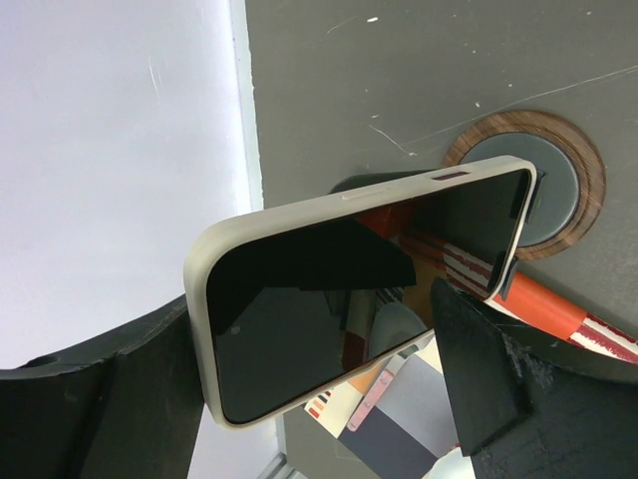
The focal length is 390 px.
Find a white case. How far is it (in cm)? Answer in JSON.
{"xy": [251, 227], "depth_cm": 9.6}
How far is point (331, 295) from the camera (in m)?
0.119
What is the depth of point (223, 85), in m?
0.355
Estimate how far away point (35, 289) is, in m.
0.274
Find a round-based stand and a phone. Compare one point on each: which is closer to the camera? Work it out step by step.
Round-based stand: pixel (568, 200), depth ≈ 21.8 cm
Phone: pixel (289, 283), depth ≈ 10.7 cm
Depths: 10.7 < 21.8
Answer: phone
